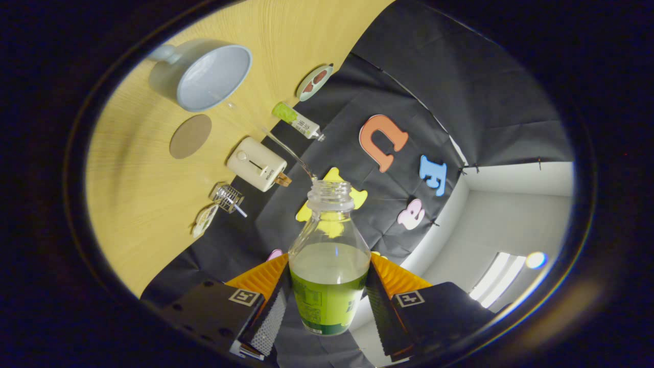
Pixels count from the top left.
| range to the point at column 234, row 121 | 0.38m |
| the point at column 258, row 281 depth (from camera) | 0.08m |
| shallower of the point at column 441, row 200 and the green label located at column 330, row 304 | The green label located at column 330, row 304 |
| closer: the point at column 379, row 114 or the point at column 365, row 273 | The point at column 365, row 273 |
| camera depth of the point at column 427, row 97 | 0.77m |
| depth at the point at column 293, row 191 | 0.79m |
